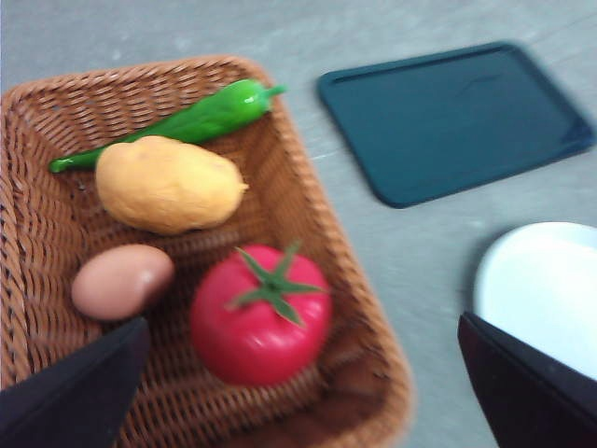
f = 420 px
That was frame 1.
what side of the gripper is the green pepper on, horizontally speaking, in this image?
left

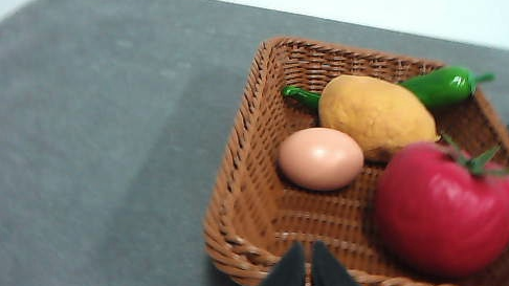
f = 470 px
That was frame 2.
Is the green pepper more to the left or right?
right

